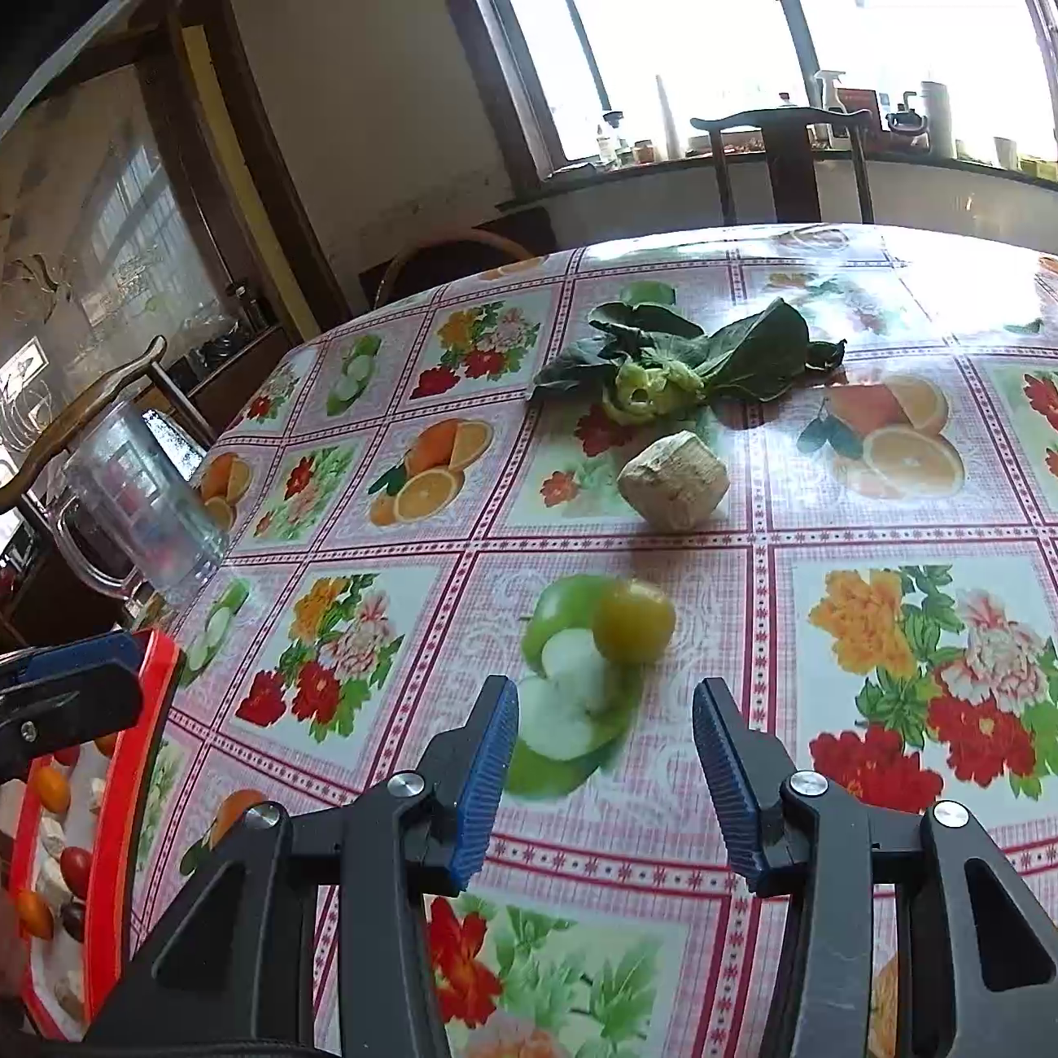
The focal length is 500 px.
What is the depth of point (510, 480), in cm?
25.1
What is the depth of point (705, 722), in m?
0.10
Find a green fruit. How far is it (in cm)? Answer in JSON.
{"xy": [567, 604], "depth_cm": 18.7}
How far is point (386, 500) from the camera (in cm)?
27.5
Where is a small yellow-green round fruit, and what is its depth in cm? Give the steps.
Location: (635, 618)
Edge pixels: (620, 662), (648, 582)
Apparent span = √((648 − 620)² + (662 − 582)²) = 85 px
Physical span ≈ 2.7 cm
Distance from the camera = focal length × physical span ÷ apparent span = 500 × 2.7 ÷ 85 = 15.9 cm
